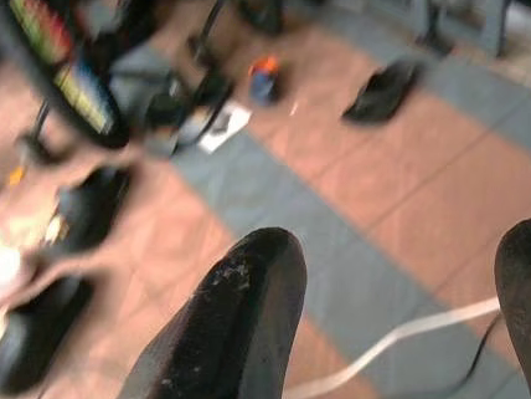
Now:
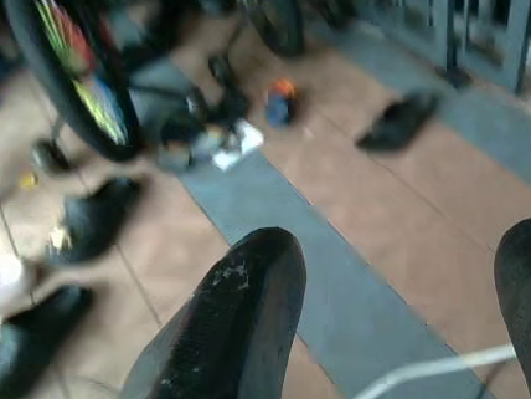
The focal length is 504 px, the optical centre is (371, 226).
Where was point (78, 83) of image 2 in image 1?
[57, 74]
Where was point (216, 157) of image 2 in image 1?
[203, 139]
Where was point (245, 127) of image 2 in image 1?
[229, 107]
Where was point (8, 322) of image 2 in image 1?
[10, 315]
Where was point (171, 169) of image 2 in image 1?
[159, 154]
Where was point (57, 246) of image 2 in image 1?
[53, 237]
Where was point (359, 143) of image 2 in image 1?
[344, 116]
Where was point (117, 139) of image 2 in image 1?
[101, 129]
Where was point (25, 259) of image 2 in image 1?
[21, 252]
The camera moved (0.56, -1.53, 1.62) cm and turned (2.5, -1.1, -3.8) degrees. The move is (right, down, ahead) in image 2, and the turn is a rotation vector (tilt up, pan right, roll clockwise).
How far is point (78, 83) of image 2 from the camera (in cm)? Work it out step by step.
Same point in image 1: (57, 74)
Lens distortion: small
Corrected for the turn = (57, 74) rotated by (-2.5, 1.1, 3.8) degrees = (84, 80)
Disparity in x = 84 - 78 = 6 px, too small to triangulate
Estimated depth: about 105.0 cm
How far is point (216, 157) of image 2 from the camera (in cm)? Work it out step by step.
Same point in image 1: (203, 139)
Lens distortion: small
Corrected for the turn = (203, 139) rotated by (-2.5, 1.1, 3.8) degrees = (220, 151)
Disparity in y = 151 - 157 = -6 px, too small to triangulate
Estimated depth: about 114.5 cm
